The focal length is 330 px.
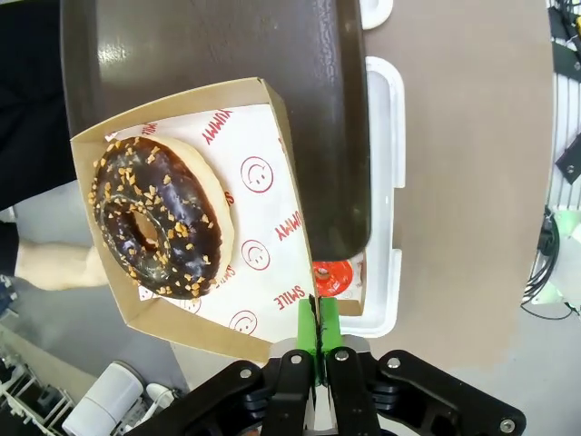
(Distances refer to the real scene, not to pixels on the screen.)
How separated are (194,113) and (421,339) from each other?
58.4 cm

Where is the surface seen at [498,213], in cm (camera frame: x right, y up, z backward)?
(32.4, 1.4, -44.0)

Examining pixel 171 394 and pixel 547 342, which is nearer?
pixel 547 342

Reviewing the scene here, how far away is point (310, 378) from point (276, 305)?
0.228 feet

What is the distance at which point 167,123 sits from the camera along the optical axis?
14.9cm

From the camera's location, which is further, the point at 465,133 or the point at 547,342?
the point at 547,342

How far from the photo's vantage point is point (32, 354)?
3334 mm

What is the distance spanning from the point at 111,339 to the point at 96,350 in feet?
1.32

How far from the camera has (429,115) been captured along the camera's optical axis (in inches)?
16.30

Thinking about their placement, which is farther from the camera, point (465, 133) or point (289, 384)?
point (465, 133)

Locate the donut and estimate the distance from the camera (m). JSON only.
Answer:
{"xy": [162, 217], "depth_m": 0.138}

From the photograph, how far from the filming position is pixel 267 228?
15.0cm

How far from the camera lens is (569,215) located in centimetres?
51.6

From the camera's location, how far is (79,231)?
1964 mm

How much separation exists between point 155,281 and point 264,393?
9.3cm

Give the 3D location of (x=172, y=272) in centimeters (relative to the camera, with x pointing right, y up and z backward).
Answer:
(-5.8, -2.5, -15.4)

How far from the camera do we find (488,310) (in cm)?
50.9

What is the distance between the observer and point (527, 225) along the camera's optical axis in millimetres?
433

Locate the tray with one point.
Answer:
[208,44]

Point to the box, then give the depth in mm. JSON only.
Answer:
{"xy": [263, 246], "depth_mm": 154}
